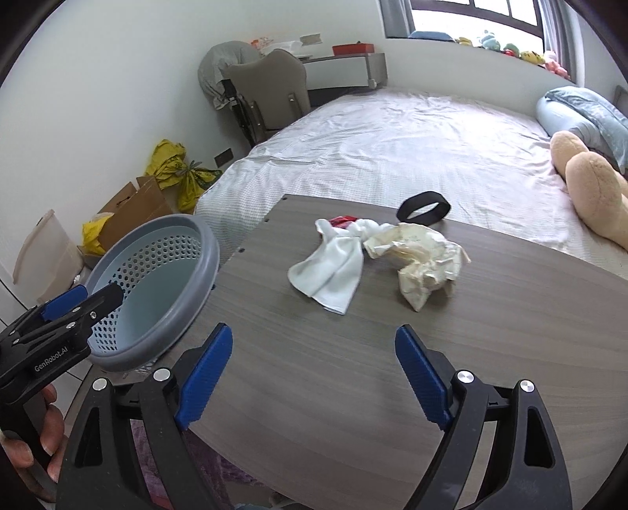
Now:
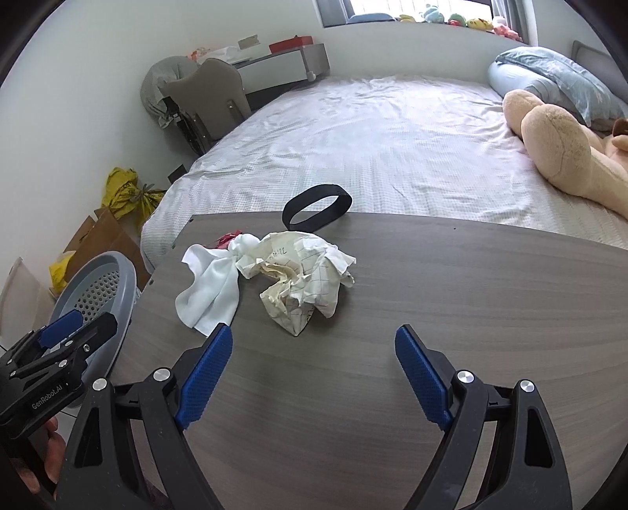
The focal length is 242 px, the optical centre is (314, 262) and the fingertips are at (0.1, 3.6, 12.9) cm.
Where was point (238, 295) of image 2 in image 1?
[360, 272]
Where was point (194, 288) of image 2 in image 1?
[315, 260]
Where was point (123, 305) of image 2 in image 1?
[208, 268]
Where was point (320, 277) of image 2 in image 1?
[459, 262]
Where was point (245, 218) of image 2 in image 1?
[350, 206]
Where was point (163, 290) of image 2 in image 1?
[261, 260]
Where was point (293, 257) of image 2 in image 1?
[424, 245]
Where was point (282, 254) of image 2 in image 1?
[415, 241]
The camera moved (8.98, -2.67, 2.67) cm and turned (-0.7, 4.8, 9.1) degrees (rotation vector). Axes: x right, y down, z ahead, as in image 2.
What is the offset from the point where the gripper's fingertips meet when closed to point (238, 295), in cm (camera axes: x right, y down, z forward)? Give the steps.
In image 1: (360, 272)
Lens distortion: small
With the camera's turn undone = (360, 272) rotated by (0.7, -4.8, -9.1) degrees = (340, 263)
Disparity in x = 340 − 238 = 102 px
Pixels from centre = 340 − 314 = 26 px
Depth = (focal length × move right − pixels from centre × move ahead) ÷ disparity = (242 × 8.98 − 26 × 2.67) ÷ 102 = (2173.16 − 69.42) ÷ 102 = 2103.74 ÷ 102 = 20.6 cm
Right of the camera ≈ -6.8 cm
Down from the camera ≈ 2.9 cm
From the fingertips = (right, down, depth) − fingertips = (-6.8, 2.9, 20.6) − (0.1, 3.6, 12.9) = (-6.9, -0.7, 7.7) cm
Is that point where the fingertips would close? no
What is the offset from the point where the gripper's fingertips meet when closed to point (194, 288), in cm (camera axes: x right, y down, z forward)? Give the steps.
In image 1: (315, 260)
Lens distortion: too large to triangulate
Estimated depth ≈ 19.6 cm
Right of the camera ≈ -10.7 cm
Down from the camera ≈ 2.3 cm
From the fingertips = (right, down, depth) − fingertips = (-10.7, 2.3, 19.6) − (0.1, 3.6, 12.9) = (-10.8, -1.3, 6.7) cm
Is that point where the fingertips would close? no
